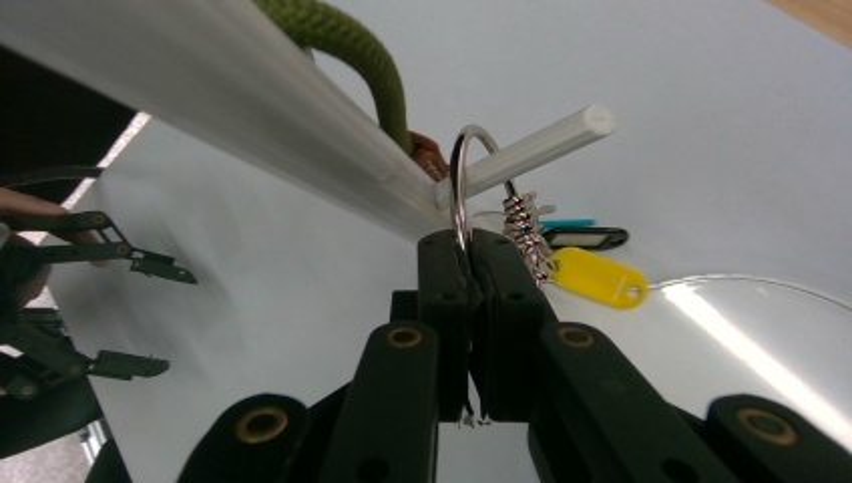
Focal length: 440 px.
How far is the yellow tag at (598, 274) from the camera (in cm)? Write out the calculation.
Real size ≈ 2.1 cm
Opposite edges: (590, 299), (604, 259)
Size in the image = √((604 − 590)² + (299 − 259)²) = 42 px
Distance from the camera = focal length × real size / size in the image = 440 × 2.1 / 42 = 22.0 cm
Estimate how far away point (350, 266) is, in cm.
28.6
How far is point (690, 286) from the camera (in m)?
0.21
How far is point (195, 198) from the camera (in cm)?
34.3
